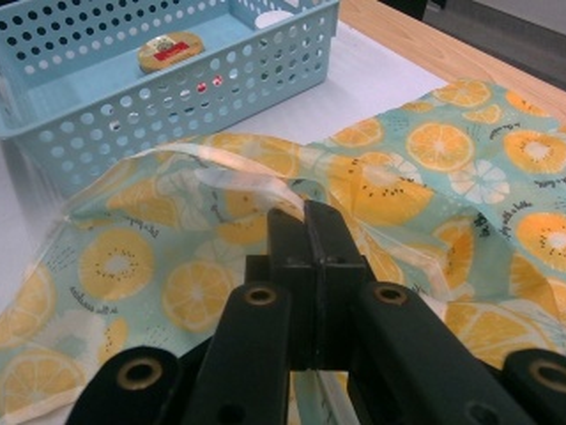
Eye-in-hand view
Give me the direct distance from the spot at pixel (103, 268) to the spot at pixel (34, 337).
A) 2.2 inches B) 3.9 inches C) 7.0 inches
A

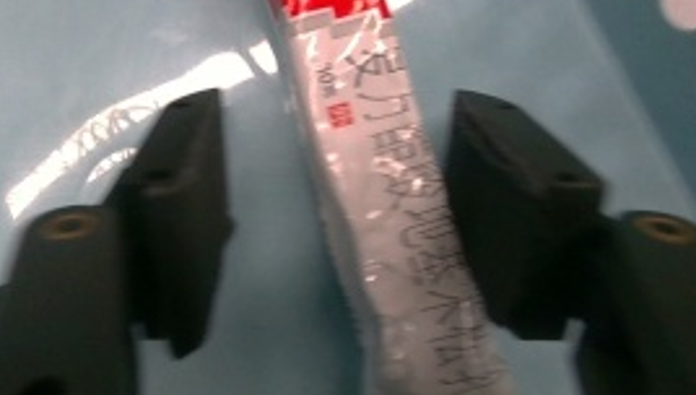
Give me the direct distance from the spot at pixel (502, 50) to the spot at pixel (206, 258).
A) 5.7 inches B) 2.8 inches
B

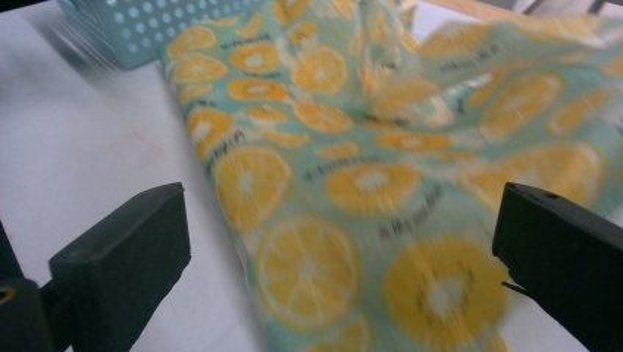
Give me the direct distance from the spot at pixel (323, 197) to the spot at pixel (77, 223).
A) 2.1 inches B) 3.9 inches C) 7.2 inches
C

